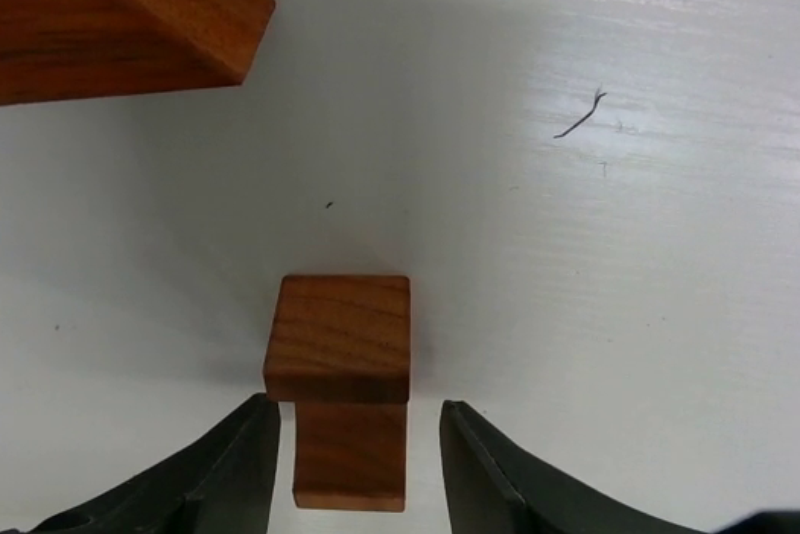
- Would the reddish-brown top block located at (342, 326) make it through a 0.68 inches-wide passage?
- no
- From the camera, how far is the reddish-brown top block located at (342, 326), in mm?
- about 129 millimeters
